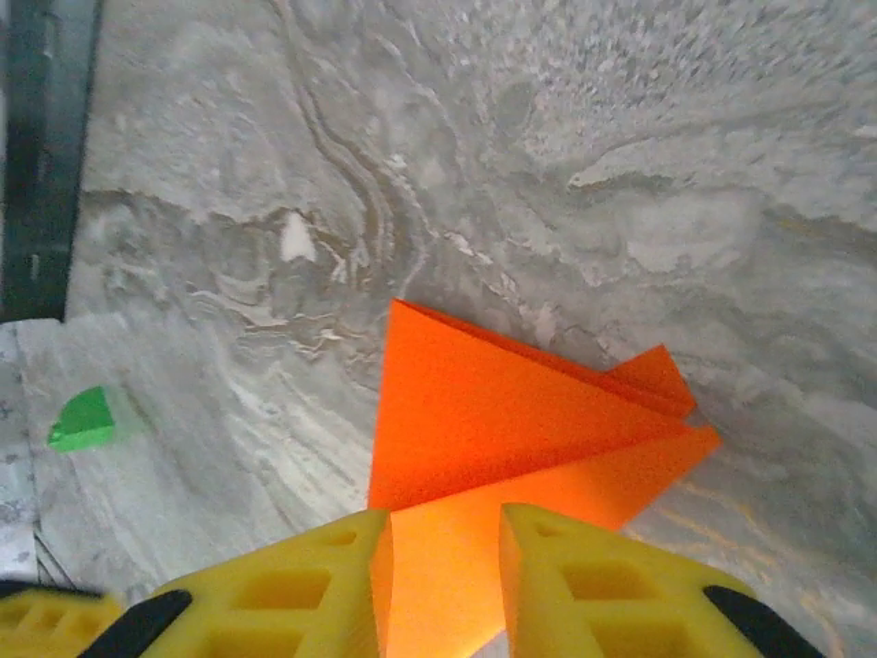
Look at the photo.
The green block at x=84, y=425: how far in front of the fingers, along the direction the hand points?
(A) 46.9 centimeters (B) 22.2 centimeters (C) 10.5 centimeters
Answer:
B
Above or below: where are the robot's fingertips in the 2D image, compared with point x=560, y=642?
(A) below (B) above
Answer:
B
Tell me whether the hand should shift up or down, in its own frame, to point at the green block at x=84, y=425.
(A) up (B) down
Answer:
B
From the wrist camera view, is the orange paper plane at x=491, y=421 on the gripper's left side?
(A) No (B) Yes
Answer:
A
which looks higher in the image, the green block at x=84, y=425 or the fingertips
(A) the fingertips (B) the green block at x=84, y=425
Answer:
B
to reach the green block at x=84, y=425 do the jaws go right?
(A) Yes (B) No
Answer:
B
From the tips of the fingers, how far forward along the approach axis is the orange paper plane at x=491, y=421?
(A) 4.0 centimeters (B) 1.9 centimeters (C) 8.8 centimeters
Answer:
A
